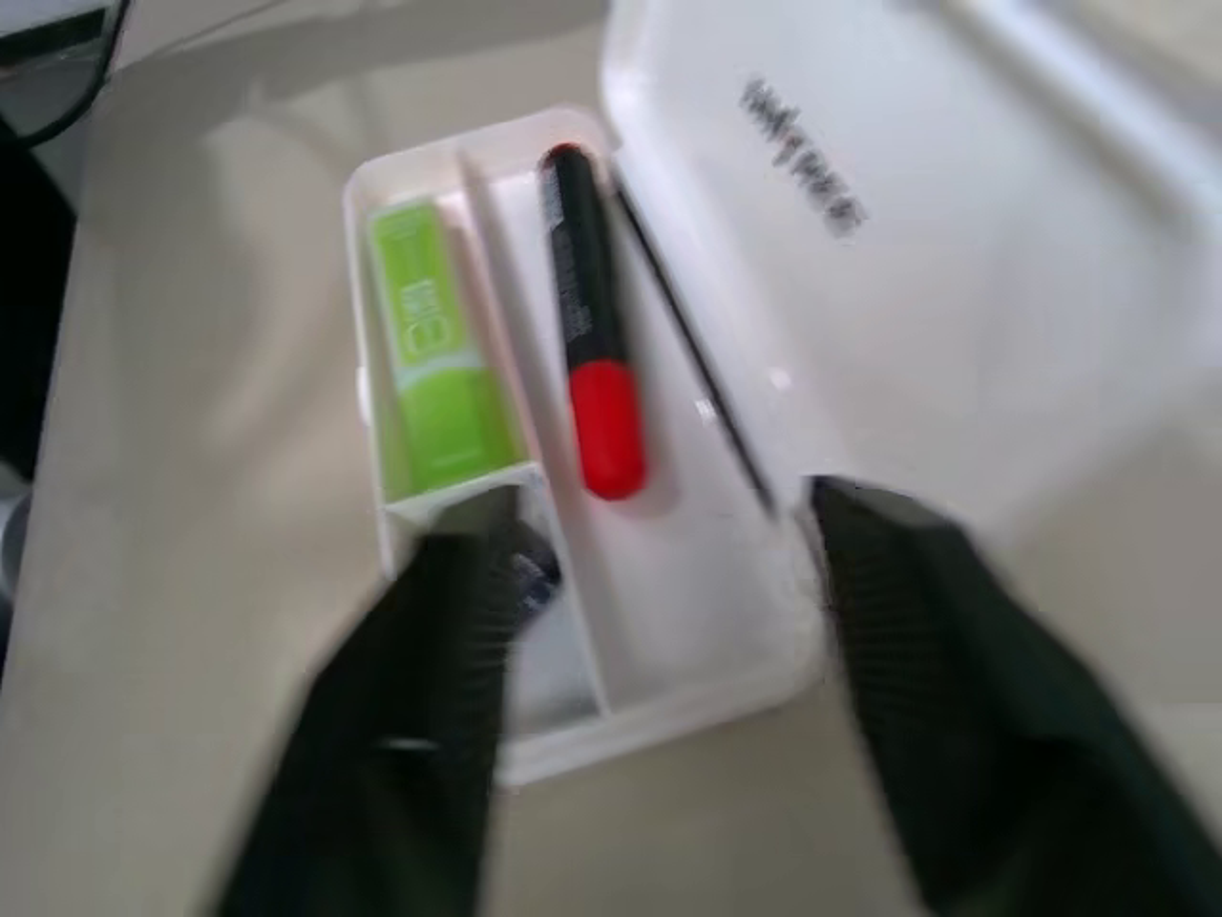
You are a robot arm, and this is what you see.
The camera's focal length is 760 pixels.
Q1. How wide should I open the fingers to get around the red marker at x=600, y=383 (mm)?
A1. roughly 14 millimeters

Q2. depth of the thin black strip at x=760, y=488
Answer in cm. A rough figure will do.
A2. roughly 16 centimeters

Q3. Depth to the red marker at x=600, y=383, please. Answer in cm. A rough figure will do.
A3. roughly 17 centimeters

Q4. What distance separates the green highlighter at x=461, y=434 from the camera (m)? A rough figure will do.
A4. roughly 0.17 meters

